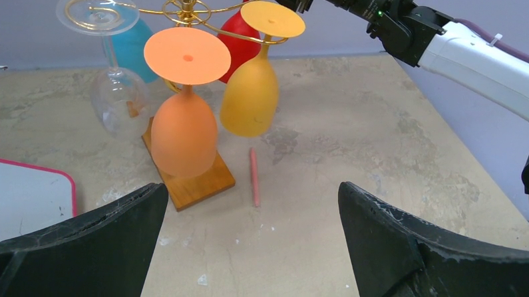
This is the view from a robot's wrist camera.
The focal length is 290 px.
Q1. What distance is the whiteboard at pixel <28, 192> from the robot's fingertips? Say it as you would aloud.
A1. forty-two centimetres

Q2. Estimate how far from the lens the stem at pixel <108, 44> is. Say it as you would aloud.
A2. thirty centimetres

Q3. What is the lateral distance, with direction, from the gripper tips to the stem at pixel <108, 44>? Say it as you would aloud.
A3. left by sixteen centimetres

